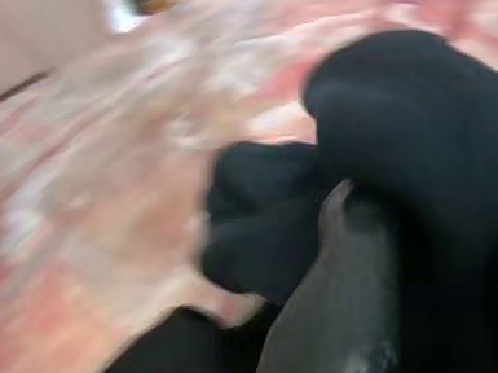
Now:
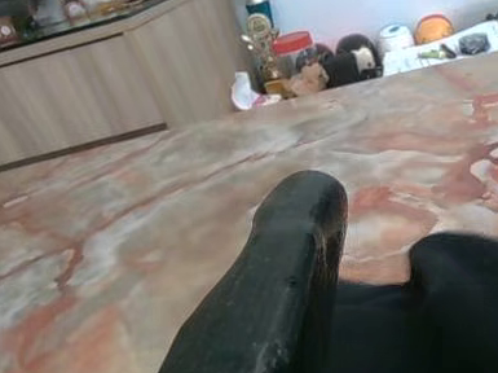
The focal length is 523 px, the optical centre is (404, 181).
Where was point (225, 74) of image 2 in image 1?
[92, 1]
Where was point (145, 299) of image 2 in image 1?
[86, 244]
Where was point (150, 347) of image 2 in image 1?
[107, 286]
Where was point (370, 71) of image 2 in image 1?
out of view
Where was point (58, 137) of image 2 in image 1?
out of view
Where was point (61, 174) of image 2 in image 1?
out of view
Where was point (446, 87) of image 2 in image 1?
out of view
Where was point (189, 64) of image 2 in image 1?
out of view
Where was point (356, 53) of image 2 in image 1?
out of view
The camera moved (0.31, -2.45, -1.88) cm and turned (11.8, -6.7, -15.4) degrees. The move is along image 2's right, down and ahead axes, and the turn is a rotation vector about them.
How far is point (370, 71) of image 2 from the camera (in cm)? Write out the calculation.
Same point in image 1: out of view, so can't triangulate
Estimated depth ≈ 124.1 cm
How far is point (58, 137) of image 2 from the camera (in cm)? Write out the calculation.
Same point in image 1: out of view, so can't triangulate
Estimated depth ≈ 83.6 cm
